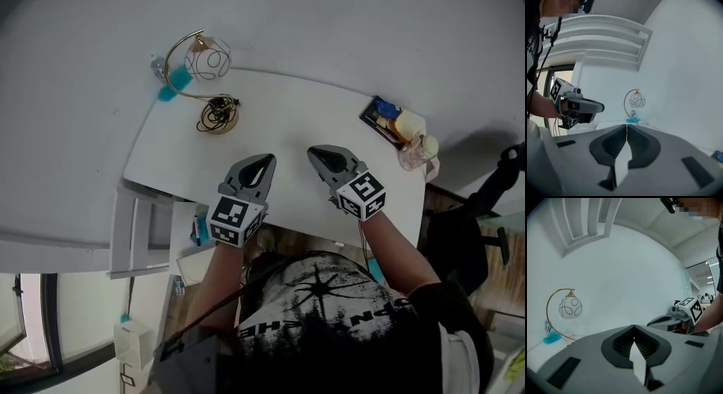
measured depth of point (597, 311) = 20.4 inches
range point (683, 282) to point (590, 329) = 85.3 inches
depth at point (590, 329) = 18.9 inches
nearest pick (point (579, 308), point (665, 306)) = Point (579, 308)
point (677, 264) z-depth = 43.9 inches
